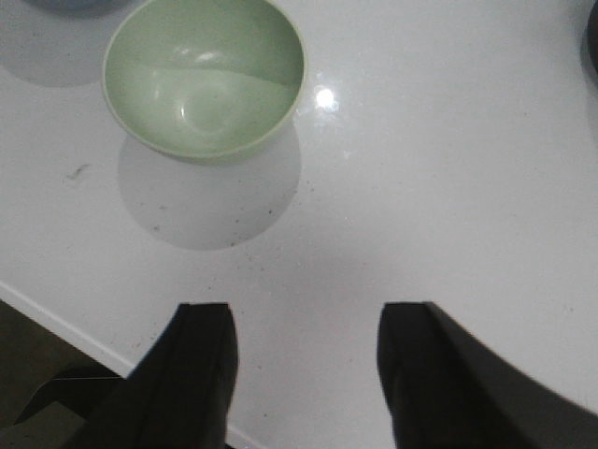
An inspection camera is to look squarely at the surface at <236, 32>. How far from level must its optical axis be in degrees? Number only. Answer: 14
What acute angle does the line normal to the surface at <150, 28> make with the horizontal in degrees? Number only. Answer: 21
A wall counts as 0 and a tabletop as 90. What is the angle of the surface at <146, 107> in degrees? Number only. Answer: 30
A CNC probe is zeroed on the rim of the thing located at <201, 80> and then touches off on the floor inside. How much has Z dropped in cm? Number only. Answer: 5.4
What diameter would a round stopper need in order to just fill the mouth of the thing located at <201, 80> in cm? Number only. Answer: 12.8
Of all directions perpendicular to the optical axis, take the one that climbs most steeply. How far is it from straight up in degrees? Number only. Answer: 73
